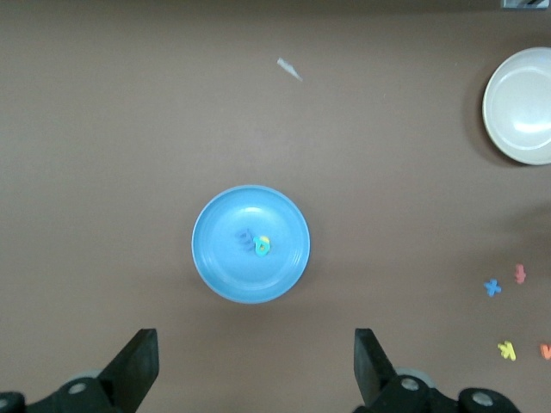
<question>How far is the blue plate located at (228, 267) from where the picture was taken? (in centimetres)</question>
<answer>57.3 centimeters</answer>
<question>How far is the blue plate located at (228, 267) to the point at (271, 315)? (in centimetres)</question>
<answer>11.5 centimeters</answer>
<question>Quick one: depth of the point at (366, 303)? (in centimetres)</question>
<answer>59.5 centimeters</answer>
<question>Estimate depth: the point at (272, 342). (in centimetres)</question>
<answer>58.9 centimeters</answer>
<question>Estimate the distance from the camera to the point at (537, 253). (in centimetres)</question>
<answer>60.6 centimeters</answer>
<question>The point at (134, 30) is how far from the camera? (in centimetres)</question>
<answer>56.0 centimeters</answer>
